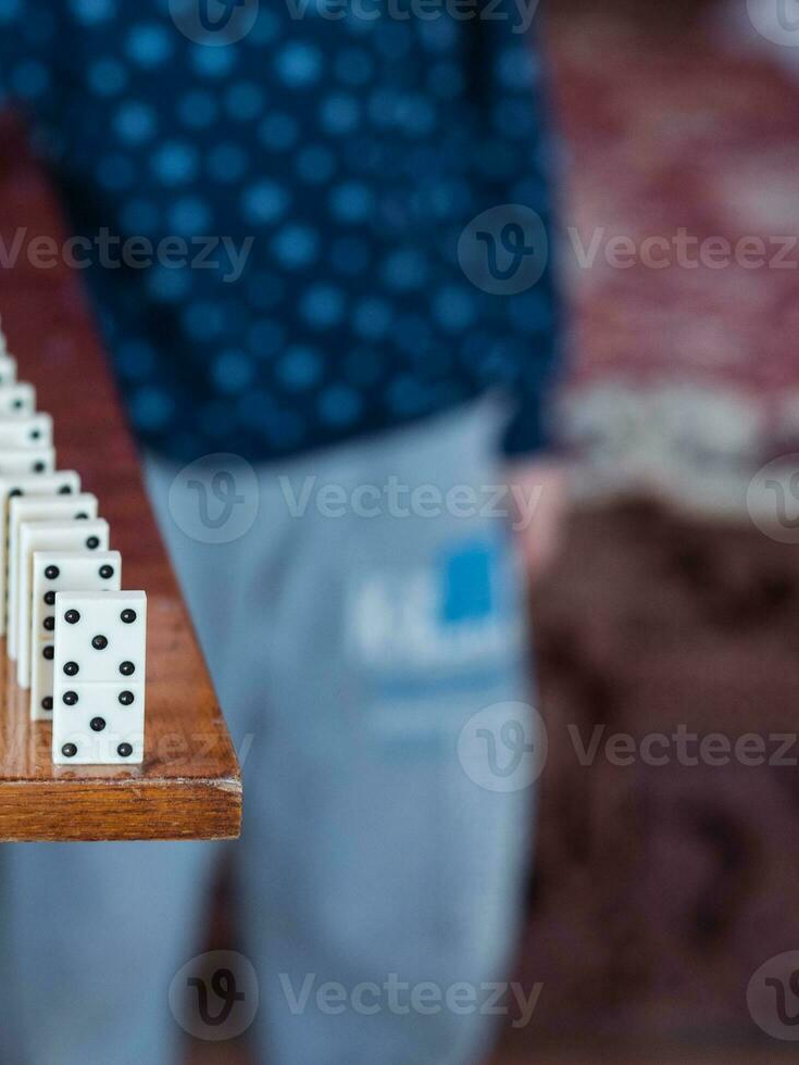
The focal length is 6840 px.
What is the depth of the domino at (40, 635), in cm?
185.7
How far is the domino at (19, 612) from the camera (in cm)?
187.4
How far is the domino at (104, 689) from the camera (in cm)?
183.3
